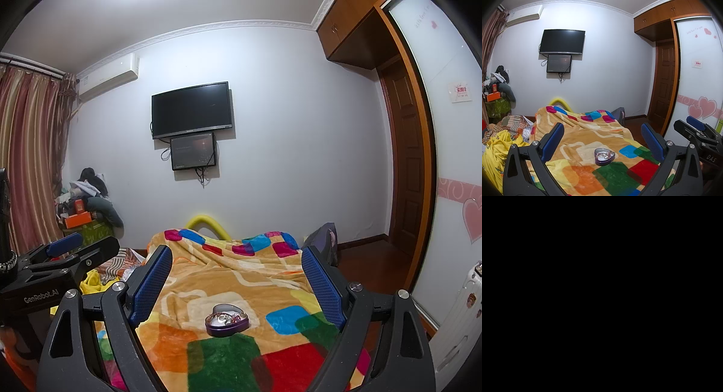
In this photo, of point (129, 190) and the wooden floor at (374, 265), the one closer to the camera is the wooden floor at (374, 265).
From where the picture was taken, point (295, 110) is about 150 cm away.
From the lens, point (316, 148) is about 156 cm away.
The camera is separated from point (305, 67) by 141 cm.
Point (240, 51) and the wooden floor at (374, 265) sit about 243 cm from each other.
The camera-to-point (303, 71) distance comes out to 142 cm.
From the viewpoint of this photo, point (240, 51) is 140 cm away.
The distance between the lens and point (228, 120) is 148 cm.
